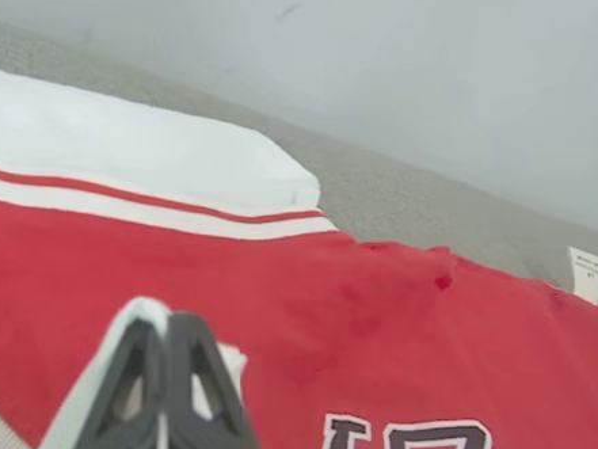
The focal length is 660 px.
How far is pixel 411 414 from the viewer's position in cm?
24.1

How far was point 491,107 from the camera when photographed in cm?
64.1

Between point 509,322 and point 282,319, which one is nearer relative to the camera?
point 282,319

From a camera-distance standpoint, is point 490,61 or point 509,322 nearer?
point 509,322

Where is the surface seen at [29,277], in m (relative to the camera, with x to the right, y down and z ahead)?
(-0.075, 0.014, 0.175)

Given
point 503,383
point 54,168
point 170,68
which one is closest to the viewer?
point 54,168

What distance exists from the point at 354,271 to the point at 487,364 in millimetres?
81

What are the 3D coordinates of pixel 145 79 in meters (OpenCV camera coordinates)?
(-0.081, -0.077, 0.353)

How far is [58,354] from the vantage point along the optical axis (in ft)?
0.540

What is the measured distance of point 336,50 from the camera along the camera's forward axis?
0.549 meters

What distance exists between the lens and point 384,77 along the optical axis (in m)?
0.582

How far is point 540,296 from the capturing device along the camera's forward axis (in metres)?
0.366

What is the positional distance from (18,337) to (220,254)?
8.9 cm

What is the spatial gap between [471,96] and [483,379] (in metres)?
0.386

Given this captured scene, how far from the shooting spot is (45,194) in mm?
197

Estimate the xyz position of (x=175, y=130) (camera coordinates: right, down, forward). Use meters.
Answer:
(-0.050, -0.038, 0.269)

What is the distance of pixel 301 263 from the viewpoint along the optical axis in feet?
0.818

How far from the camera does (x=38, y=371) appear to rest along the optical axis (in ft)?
0.511

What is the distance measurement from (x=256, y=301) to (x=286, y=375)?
0.028 m

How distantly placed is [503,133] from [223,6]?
0.306 meters

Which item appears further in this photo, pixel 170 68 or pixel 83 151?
pixel 170 68

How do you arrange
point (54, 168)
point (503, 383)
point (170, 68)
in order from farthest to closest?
1. point (170, 68)
2. point (503, 383)
3. point (54, 168)

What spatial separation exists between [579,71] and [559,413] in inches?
16.34
